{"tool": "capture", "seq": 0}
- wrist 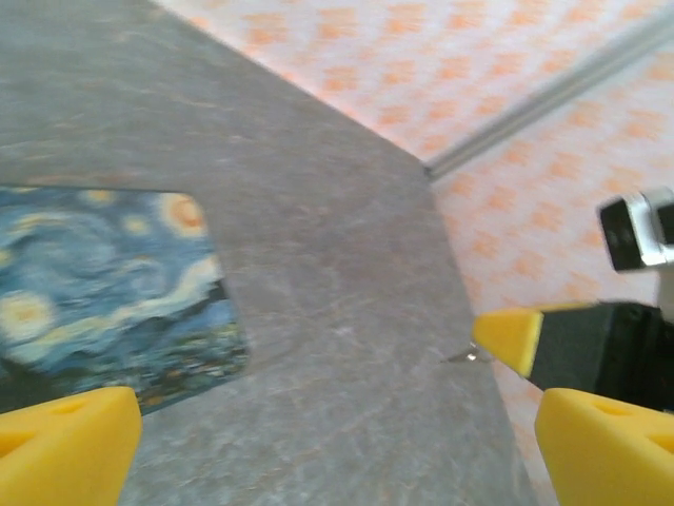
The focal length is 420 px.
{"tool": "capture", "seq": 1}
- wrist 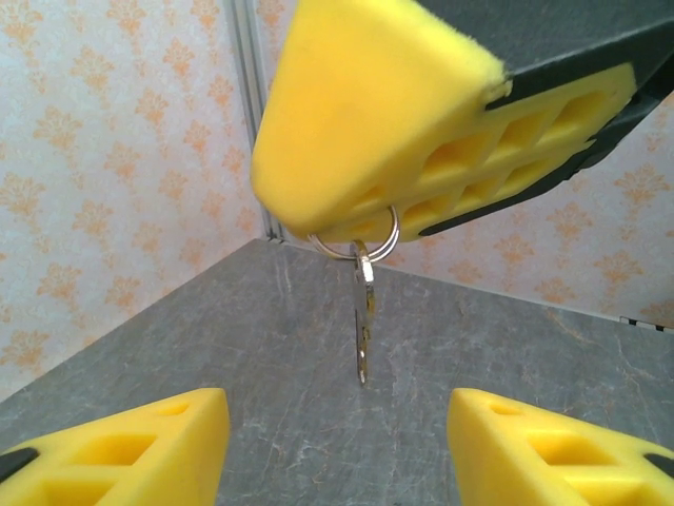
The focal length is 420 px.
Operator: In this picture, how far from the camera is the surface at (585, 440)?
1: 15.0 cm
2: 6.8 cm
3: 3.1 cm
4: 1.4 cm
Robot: 2
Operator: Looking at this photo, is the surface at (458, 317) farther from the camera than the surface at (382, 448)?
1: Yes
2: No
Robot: 1
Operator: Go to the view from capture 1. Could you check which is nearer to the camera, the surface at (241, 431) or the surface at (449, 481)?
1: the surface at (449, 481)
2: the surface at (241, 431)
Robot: 1
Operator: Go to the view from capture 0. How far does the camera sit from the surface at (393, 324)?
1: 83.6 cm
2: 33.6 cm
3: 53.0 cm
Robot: 3
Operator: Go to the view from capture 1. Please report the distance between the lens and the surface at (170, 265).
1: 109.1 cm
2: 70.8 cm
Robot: 2
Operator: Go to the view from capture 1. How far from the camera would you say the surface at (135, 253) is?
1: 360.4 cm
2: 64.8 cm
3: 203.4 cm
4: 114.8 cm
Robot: 2
